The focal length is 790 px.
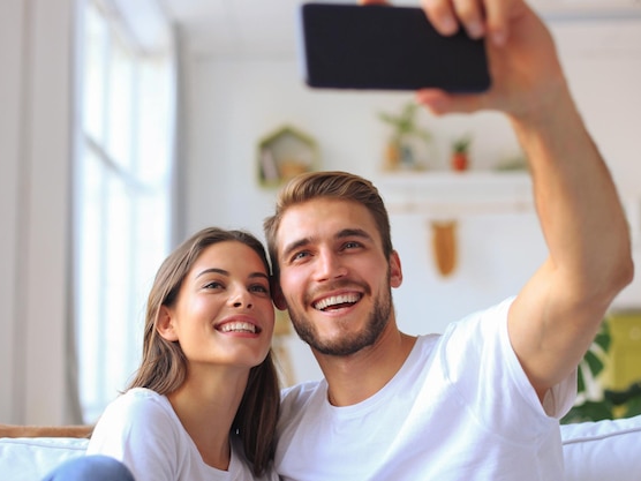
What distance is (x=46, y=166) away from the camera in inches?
124

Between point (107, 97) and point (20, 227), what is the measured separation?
2.20 meters

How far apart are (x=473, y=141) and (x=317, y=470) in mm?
4864

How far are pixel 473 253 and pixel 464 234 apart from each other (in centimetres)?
16

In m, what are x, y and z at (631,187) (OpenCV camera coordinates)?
(2.38, -0.41, 6.06)

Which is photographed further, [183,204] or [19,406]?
[183,204]

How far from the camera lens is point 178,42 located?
5.53 m

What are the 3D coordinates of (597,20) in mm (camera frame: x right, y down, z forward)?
(1867, -1483, 5319)

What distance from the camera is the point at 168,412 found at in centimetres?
148

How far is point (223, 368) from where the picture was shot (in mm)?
1600

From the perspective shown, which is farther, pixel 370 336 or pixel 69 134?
pixel 69 134

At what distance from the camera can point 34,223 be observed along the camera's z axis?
3.08m

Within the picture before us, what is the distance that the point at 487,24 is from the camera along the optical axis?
2.43ft

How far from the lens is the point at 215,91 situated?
6.03 meters

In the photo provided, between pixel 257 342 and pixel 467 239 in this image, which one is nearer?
pixel 257 342

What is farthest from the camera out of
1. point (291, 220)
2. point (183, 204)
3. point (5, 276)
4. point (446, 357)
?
point (183, 204)

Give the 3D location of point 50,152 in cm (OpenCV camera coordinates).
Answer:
(-109, -35, 317)

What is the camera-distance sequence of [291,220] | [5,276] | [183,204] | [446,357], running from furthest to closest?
[183,204], [5,276], [291,220], [446,357]

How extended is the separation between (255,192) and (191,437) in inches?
177

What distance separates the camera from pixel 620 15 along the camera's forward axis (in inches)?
209

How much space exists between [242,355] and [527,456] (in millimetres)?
558

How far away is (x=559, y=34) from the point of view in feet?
18.6

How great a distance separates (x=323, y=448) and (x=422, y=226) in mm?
4566
